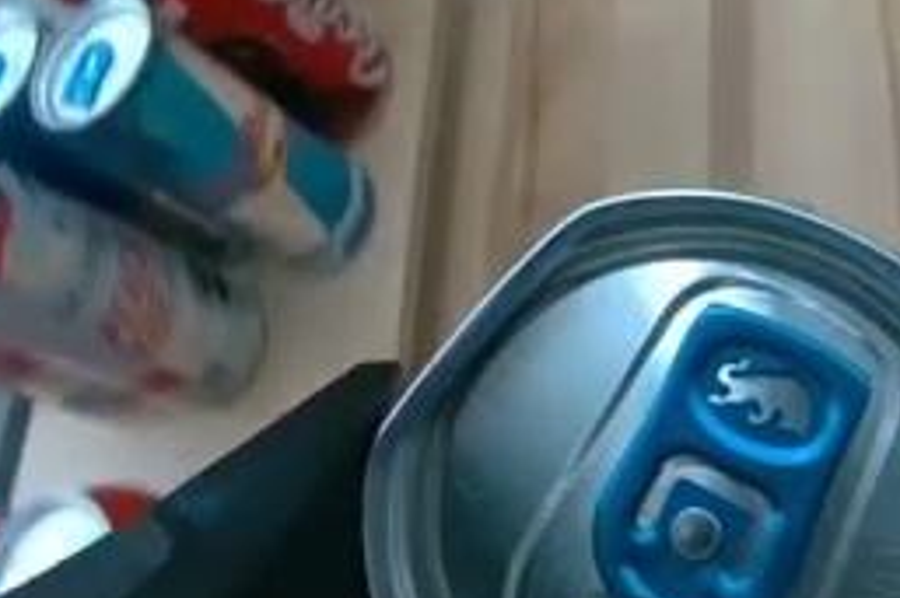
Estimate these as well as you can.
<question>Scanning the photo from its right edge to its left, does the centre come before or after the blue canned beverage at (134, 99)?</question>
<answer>Before.</answer>
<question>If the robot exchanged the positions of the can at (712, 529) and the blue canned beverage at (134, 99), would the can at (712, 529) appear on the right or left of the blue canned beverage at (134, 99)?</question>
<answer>Left.</answer>
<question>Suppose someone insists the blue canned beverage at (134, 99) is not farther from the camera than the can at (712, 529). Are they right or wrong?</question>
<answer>Wrong.</answer>
